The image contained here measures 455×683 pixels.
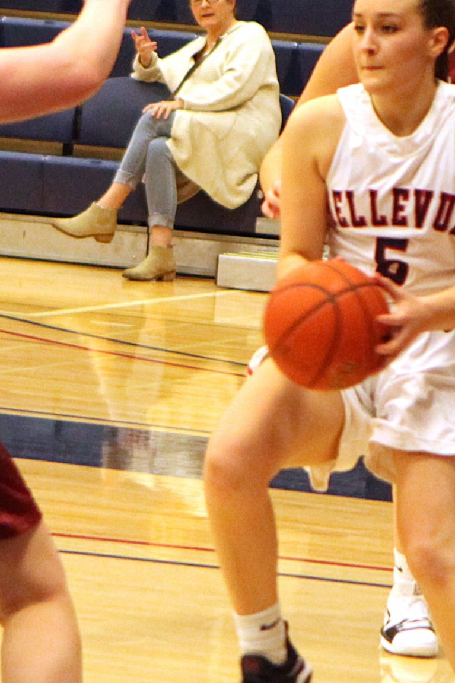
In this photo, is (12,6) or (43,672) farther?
(12,6)

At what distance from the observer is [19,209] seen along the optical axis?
1648cm

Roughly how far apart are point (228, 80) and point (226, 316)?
2.06 m

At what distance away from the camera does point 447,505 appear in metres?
4.80

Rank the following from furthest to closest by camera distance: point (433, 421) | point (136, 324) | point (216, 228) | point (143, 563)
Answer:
point (216, 228)
point (136, 324)
point (143, 563)
point (433, 421)

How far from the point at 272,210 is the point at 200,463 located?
346 centimetres

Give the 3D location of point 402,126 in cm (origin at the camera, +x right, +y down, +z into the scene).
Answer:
(28, -35, 510)

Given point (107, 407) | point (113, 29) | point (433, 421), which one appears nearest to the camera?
point (113, 29)

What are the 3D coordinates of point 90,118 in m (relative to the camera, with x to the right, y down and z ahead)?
(-0.73, -1.19, 16.80)

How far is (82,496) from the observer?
26.7 ft

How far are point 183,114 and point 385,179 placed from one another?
1046 centimetres

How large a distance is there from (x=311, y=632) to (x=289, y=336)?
6.32ft

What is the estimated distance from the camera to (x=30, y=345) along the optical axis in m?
12.0

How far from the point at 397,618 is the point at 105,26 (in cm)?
258

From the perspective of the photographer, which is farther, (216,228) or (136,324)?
(216,228)

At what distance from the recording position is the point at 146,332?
41.6 feet

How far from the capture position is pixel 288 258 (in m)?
5.18

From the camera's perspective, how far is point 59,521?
767cm

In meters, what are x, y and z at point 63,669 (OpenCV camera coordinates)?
(-0.21, 0.41, 3.98)

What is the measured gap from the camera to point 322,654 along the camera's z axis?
6.15m

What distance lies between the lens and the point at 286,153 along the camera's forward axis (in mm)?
5207

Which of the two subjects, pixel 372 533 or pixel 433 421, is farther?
pixel 372 533

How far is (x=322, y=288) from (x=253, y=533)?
1.95 feet
